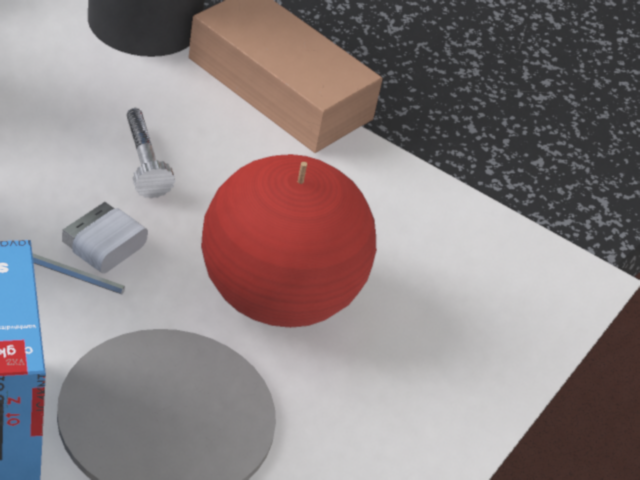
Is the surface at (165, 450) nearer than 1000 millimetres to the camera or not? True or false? true
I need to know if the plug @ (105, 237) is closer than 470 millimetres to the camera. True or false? false
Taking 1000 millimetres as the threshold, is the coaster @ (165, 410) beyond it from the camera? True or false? false
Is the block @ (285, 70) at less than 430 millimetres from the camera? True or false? false
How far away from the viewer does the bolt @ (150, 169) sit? Roughly 743 millimetres from the viewpoint.
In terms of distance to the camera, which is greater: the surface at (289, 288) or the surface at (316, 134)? The surface at (316, 134) is further.
